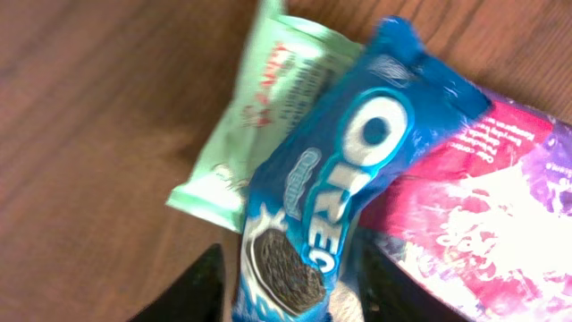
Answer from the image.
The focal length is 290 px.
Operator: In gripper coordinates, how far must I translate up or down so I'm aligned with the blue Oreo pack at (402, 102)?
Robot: 46 millimetres up
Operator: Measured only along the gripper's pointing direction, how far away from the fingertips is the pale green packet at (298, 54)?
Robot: approx. 80 millimetres
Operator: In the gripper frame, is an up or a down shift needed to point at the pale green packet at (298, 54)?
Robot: up
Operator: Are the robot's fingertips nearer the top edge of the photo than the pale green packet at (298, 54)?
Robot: no
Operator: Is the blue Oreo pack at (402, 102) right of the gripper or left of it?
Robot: right
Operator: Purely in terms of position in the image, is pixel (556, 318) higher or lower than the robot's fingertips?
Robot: lower
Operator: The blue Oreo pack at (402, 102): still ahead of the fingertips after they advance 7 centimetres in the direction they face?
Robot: no
